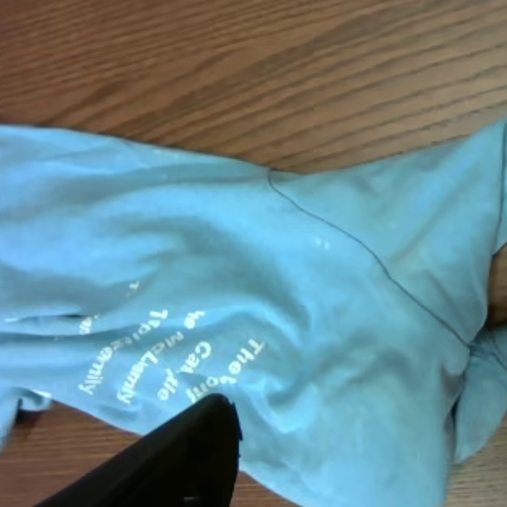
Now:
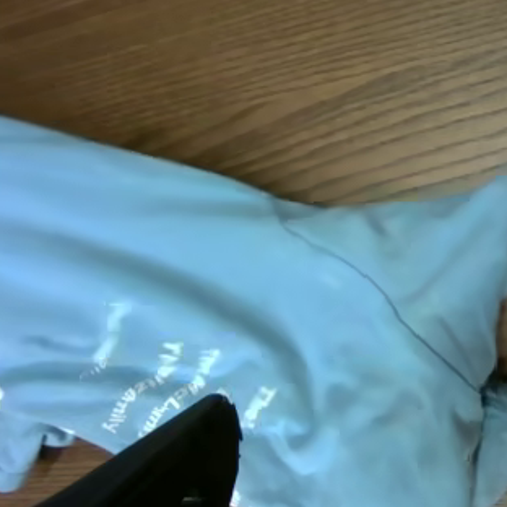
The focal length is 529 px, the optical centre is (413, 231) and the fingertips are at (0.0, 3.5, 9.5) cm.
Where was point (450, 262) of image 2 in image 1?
[439, 216]
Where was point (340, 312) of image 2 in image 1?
[328, 274]
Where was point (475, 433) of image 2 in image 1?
[458, 384]
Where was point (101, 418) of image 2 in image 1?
[77, 380]
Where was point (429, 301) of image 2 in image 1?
[418, 257]
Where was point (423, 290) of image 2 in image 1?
[411, 246]
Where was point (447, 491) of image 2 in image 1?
[431, 446]
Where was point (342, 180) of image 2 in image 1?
[315, 130]
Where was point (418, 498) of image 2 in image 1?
[400, 455]
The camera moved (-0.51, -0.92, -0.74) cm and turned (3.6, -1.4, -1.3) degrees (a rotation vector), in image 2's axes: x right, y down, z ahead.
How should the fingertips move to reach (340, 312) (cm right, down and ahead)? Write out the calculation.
In image 1: (328, 274)
Lens distortion: small
With the camera's turn undone = (328, 274) rotated by (-3.6, 1.4, 1.3) degrees = (339, 306)
Parallax in y = 306 - 312 = -6 px, too small to triangulate
Depth ≈ 27.4 cm
Right of the camera = (x - centre x) · depth / focal length = (340 - 413) · 27.4 / 529 = -3.8 cm
Down from the camera = (y - centre y) · depth / focal length = (312 - 231) · 27.4 / 529 = 4.2 cm
From the fingertips = (right, down, depth) - fingertips = (-3.8, 4.2, 27.4) - (0.0, 3.5, 9.5) = (-3.8, 0.7, 17.9) cm
Between the fingers? no
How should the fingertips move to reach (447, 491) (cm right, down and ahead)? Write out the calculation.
In image 1: (431, 446)
Lens distortion: small
With the camera's turn undone = (431, 446) rotated by (-3.6, 1.4, 1.3) degrees = (439, 487)
Parallax in x = 439 - 447 = -8 px, too small to triangulate
Depth ≈ 25.5 cm
Right of the camera = (x - centre x) · depth / focal length = (447 - 413) · 25.5 / 529 = 1.6 cm
Down from the camera = (y - centre y) · depth / focal length = (491 - 231) · 25.5 / 529 = 12.5 cm
From the fingertips = (right, down, depth) - fingertips = (1.6, 12.5, 25.5) - (0.0, 3.5, 9.5) = (1.6, 9.0, 16.0) cm
Between the fingers? no
